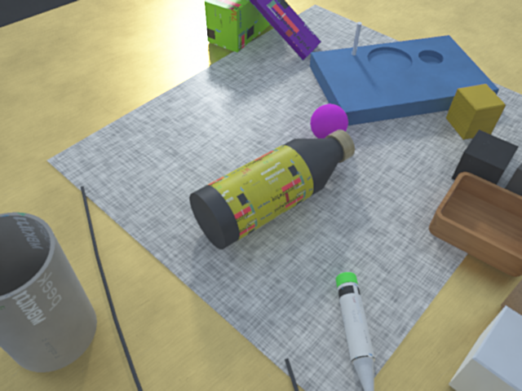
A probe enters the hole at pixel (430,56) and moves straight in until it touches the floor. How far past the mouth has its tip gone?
~0.8 centimeters.
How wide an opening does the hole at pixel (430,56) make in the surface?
~3.1 centimeters.
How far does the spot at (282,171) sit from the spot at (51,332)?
~21.6 centimeters.
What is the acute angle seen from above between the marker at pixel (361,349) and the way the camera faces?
~5°.
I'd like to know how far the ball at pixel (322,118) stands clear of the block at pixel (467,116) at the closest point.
~12.2 centimeters.
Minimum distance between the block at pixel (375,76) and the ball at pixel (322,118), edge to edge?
~0.5 centimeters.
